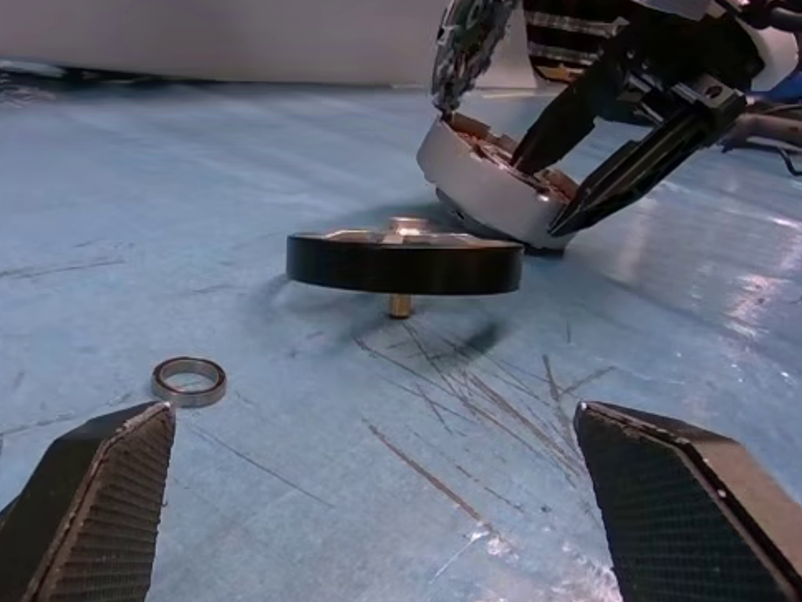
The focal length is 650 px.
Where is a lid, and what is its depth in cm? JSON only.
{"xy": [459, 53], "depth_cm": 31.8}
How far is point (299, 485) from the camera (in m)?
0.151
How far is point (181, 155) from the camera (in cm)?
39.6
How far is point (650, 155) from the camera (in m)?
0.287
